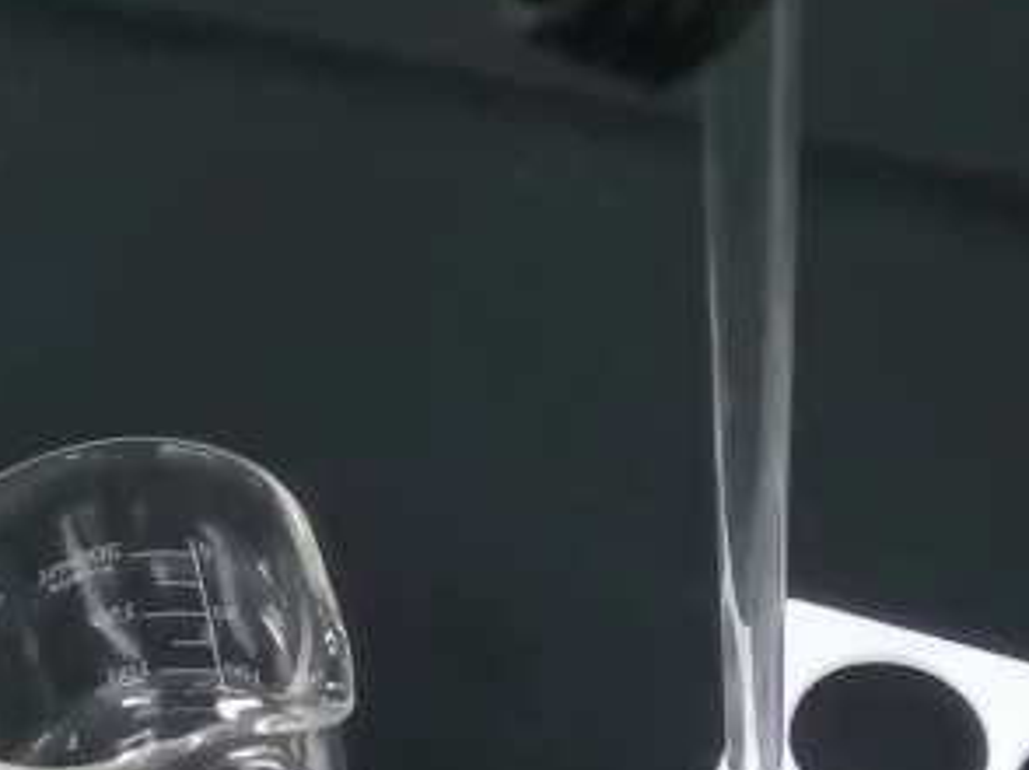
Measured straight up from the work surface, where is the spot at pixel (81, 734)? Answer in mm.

35

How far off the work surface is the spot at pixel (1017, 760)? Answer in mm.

83

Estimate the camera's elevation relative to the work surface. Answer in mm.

367

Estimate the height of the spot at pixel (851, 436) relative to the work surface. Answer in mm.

0

